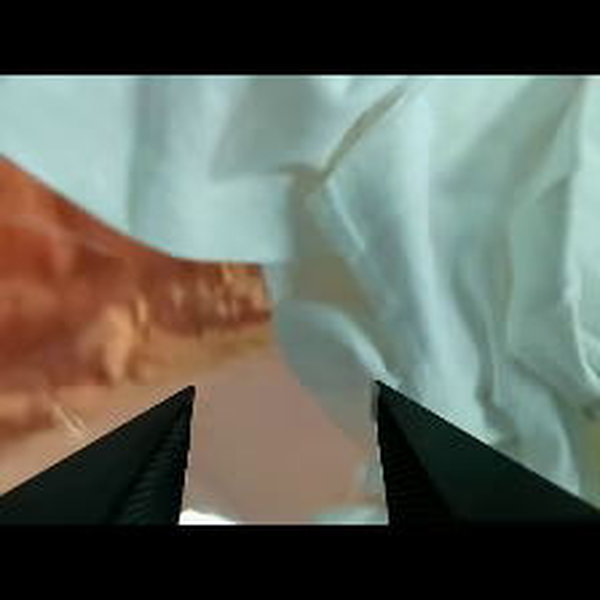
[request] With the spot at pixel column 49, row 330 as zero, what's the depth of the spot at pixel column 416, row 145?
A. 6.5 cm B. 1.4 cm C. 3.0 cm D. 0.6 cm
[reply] A
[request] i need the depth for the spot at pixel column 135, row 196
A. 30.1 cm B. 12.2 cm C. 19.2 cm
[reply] C
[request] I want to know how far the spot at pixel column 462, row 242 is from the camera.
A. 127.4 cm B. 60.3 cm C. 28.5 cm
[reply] C
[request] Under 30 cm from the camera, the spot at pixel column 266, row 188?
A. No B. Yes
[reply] B
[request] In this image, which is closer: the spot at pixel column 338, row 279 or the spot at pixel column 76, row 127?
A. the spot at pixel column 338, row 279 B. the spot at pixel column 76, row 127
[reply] B
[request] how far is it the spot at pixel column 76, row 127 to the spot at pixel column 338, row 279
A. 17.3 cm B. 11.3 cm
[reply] B
